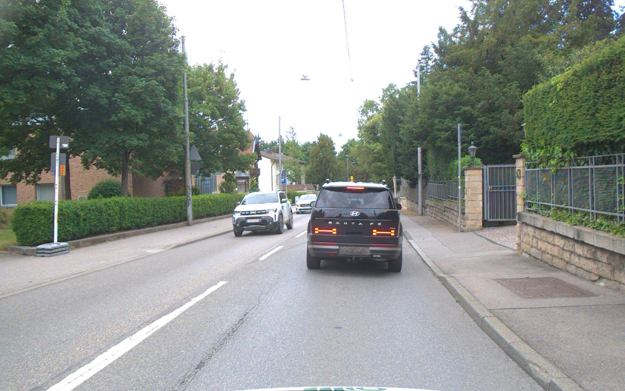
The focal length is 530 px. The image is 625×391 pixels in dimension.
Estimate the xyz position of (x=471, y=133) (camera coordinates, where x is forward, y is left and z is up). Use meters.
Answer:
(20.21, -5.93, 2.15)

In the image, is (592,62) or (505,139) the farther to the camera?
(505,139)

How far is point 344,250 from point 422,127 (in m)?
12.7

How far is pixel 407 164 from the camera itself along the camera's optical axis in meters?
33.5

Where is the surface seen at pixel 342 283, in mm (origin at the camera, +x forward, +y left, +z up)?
(9044, -433, -1496)

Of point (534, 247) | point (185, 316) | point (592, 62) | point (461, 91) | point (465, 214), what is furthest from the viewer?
point (461, 91)

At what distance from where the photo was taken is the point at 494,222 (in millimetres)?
18124

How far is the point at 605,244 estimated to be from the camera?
725 cm

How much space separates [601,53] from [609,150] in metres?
1.36

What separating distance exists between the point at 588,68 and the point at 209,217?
1030 inches

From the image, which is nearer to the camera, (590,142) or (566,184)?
(590,142)

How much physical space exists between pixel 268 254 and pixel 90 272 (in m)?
3.98

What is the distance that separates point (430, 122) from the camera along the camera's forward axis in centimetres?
2045

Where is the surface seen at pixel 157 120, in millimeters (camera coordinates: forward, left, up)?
(22950, 7008, 2977)

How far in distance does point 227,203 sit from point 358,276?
25864 mm

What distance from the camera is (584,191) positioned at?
857cm

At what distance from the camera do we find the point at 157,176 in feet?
115

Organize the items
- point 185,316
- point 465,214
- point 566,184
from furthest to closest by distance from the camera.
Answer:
point 465,214 > point 566,184 > point 185,316

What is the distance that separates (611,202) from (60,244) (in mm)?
13475

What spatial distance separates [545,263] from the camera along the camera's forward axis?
10.0 meters

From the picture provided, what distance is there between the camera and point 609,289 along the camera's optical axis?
7.22 metres

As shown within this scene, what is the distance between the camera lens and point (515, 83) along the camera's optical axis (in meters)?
19.6

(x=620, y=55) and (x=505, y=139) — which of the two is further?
(x=505, y=139)
